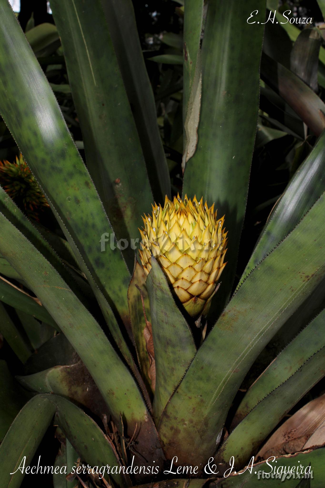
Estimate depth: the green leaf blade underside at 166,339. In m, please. 0.589 meters
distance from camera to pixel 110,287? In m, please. 0.719 meters
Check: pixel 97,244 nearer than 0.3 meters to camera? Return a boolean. false
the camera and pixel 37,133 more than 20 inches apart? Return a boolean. true
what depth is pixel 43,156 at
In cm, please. 66.7 centimeters
